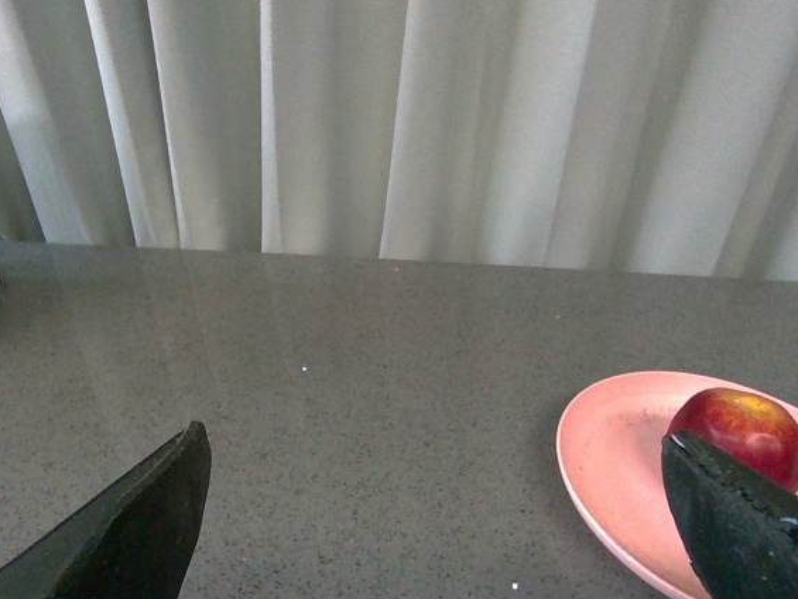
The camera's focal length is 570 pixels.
<question>which way to nudge the arm for the apple, left or right</question>
<answer>Right</answer>
<question>how far is the apple in front of gripper along the direction its pointing
Measure in cm.</question>
<answer>19.9 cm</answer>
